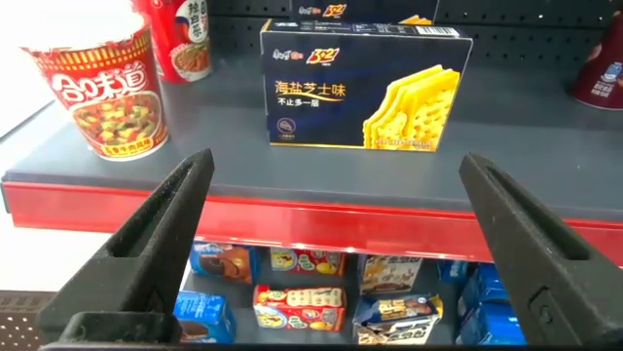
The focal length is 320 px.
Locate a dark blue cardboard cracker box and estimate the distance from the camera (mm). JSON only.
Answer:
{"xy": [365, 87], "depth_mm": 248}

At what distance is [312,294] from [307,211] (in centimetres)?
31.0

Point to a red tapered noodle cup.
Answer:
[102,88]

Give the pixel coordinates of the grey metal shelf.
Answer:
(545,136)

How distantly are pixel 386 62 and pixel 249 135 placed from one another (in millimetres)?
136

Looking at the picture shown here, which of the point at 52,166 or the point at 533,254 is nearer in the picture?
the point at 533,254

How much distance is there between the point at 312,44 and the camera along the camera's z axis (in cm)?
22.8

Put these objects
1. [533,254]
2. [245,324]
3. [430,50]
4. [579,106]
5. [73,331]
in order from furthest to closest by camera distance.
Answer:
1. [245,324]
2. [579,106]
3. [430,50]
4. [533,254]
5. [73,331]

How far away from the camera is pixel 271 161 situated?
10.55 inches

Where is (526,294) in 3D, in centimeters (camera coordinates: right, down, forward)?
(5.9, 3.1, 8.6)

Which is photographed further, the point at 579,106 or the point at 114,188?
the point at 579,106

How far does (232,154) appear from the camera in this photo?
0.896ft

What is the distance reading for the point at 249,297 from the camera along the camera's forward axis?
0.572m

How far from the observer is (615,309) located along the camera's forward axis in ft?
0.215

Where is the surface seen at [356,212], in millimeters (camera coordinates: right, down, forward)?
(35, 24, 239)

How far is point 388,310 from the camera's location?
0.426m

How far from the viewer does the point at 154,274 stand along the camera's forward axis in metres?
0.078

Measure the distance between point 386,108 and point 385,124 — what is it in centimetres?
1.5

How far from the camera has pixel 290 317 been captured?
0.507 metres
